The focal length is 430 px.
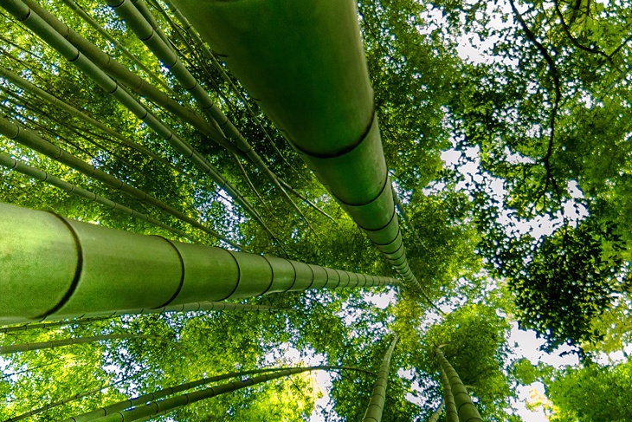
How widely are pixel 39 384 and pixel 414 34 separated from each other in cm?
903

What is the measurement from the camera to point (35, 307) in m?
0.94

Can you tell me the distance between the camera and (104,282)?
1.09 meters

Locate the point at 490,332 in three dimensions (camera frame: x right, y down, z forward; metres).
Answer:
(3.49, 2.51, 8.57)

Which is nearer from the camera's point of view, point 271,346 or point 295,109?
point 295,109

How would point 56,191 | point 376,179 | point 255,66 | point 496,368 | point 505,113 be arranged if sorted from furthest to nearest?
point 496,368 → point 56,191 → point 505,113 → point 376,179 → point 255,66

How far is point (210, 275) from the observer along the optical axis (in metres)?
1.64

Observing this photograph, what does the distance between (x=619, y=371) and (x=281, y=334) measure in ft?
20.1

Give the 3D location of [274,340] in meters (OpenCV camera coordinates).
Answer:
(-0.81, 2.52, 8.02)

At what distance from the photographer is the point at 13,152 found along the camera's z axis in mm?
8439

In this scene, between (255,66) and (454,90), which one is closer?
(255,66)

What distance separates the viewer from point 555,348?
213 inches

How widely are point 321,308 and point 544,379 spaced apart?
4632 mm

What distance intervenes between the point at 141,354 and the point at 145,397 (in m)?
5.32

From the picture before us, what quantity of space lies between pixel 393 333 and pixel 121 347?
527 centimetres

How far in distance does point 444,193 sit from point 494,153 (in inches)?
85.8

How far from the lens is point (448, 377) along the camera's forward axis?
5324 millimetres

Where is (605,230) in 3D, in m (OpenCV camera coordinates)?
(3.72, 0.30, 5.62)

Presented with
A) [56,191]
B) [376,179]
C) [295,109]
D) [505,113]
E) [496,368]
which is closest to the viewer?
[295,109]

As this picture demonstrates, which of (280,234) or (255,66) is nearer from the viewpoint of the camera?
(255,66)

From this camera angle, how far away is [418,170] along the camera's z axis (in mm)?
7839

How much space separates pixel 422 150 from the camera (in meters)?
7.29

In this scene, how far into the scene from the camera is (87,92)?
6.49 meters
